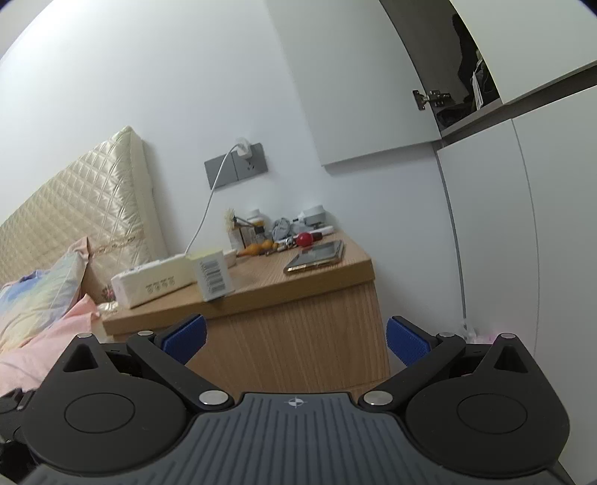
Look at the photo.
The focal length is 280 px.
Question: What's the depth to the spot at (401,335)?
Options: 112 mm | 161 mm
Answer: 112 mm

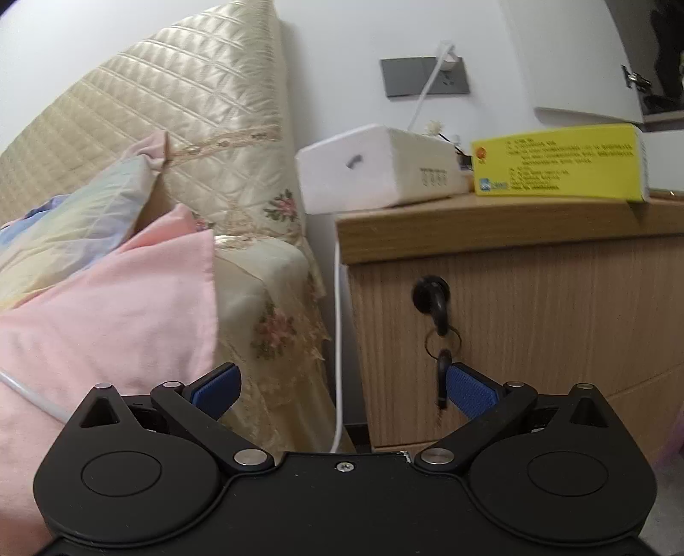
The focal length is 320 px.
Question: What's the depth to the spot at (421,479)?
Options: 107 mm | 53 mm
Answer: 53 mm

